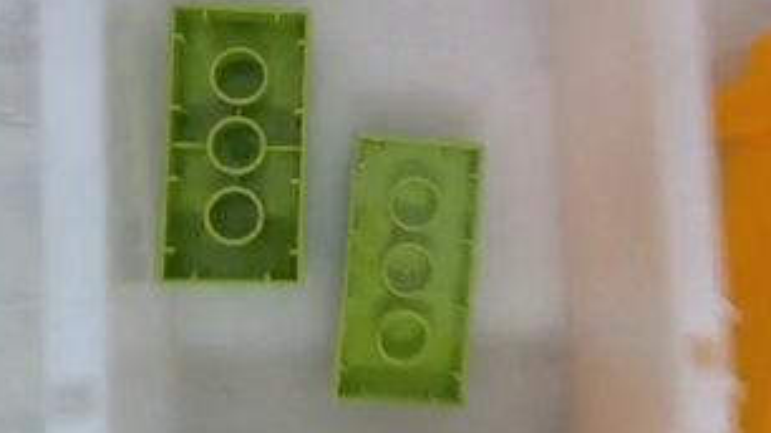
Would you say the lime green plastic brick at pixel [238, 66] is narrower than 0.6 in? No
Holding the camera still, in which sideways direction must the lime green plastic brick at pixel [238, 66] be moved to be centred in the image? Right
